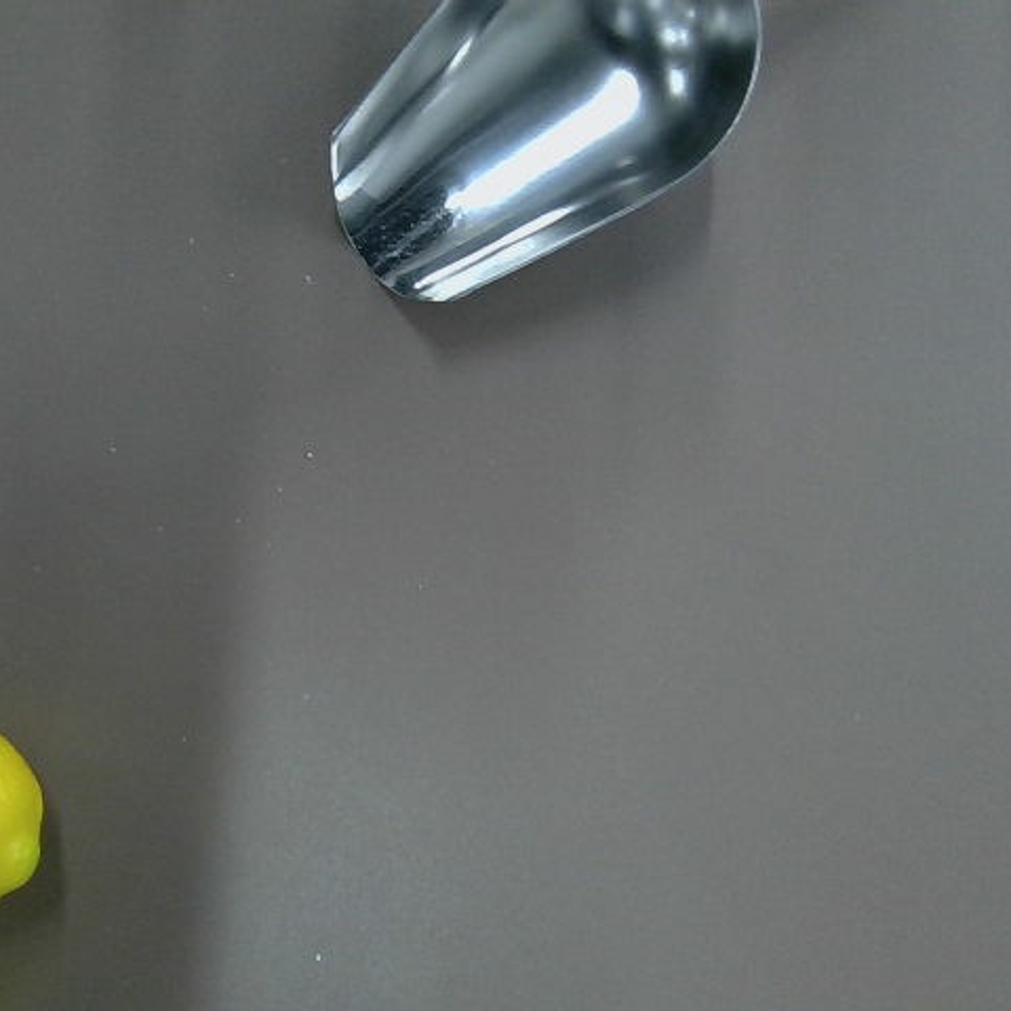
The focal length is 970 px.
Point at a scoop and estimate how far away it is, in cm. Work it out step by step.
Position in the image: (538, 137)
Edges: (329, 151), (712, 151)
Size in the image = 712 - 329 = 383 px
True size ≈ 12.7 cm
Depth = focal length * true size / size in the image = 970 * 12.7 / 383 = 32.2 cm
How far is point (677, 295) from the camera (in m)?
0.35
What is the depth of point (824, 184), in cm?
35.3
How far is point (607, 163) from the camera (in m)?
0.33
